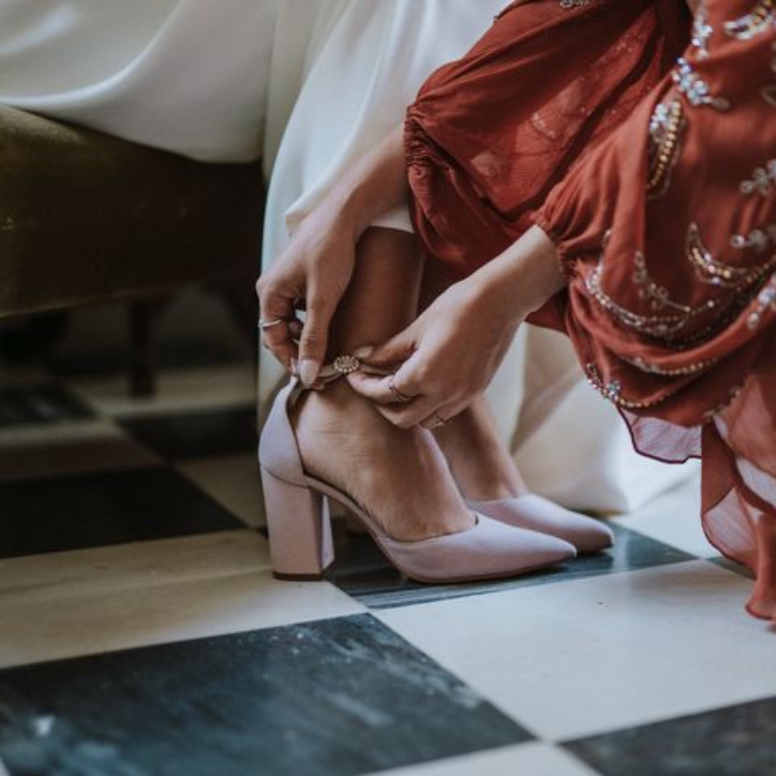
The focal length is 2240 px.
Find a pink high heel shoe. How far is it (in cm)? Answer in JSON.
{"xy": [409, 557], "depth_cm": 160.7}
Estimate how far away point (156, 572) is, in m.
1.671
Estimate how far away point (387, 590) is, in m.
1.607
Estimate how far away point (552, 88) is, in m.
1.634
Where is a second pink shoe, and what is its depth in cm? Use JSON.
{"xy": [547, 520], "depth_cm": 170.1}
